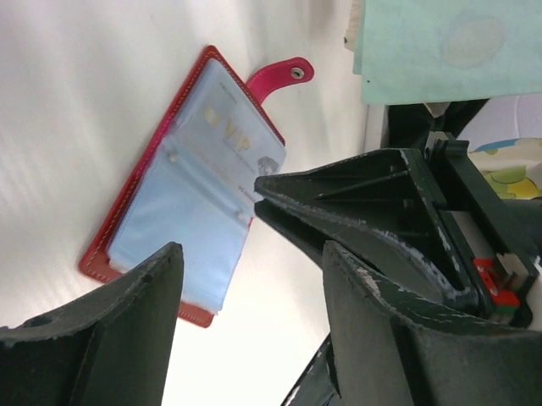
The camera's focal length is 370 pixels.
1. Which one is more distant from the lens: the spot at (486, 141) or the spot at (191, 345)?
The spot at (486, 141).
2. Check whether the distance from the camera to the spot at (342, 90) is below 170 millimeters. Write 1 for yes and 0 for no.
0
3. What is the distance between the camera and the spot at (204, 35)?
Roughly 231 millimeters.
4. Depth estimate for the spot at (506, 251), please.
Roughly 125 millimeters.
